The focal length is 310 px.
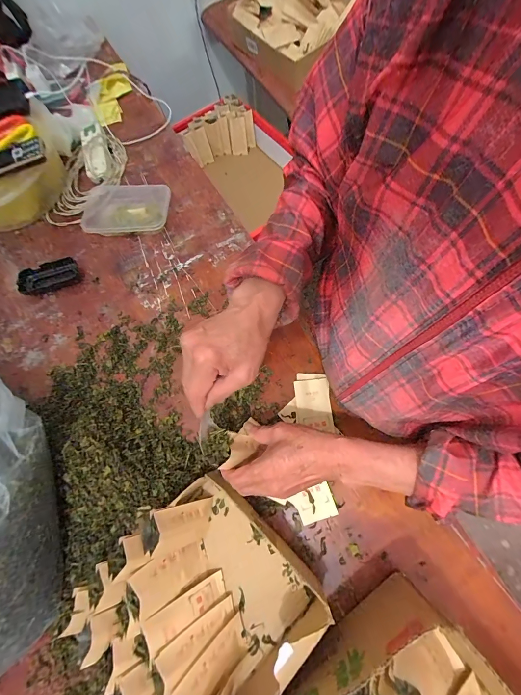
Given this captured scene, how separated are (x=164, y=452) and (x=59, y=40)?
1.027 meters

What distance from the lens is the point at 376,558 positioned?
0.420m

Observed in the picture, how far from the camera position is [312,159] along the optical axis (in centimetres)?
34.2

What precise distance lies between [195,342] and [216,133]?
94.3 cm

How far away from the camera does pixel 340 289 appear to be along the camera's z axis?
343 mm

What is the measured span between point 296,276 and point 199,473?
306 millimetres

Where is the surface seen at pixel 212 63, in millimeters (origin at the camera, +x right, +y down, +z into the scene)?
(-160, -951, 1026)

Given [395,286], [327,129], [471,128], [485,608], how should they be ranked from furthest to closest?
[485,608], [327,129], [395,286], [471,128]

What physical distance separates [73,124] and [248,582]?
950 millimetres

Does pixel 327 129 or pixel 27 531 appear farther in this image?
pixel 27 531

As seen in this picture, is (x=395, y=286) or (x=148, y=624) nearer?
(x=395, y=286)

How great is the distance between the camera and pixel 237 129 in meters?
0.962

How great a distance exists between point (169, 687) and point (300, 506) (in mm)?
232

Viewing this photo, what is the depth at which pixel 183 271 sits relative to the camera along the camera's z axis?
58.6cm

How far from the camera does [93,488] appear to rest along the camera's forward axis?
414 millimetres

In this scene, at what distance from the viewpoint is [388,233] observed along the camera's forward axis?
253 mm

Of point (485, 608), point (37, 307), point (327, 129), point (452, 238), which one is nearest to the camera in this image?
point (452, 238)

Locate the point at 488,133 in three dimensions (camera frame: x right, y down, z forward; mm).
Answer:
(126, -118, 169)

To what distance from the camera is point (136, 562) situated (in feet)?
1.145

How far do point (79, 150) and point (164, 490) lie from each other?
2.396 ft

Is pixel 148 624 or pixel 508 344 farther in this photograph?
pixel 148 624

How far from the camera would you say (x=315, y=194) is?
0.353 metres

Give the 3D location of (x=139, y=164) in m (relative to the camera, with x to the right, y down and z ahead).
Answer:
(-0.271, -0.411, 0.686)
